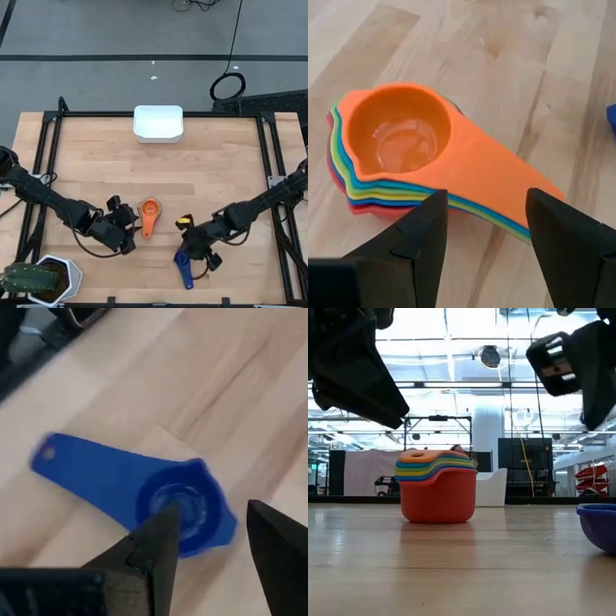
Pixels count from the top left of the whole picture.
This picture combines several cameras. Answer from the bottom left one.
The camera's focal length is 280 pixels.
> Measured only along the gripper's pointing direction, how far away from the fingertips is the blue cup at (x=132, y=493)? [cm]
Still 4.6 cm.
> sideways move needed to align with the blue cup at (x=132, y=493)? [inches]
Roughly 1.6 in left.
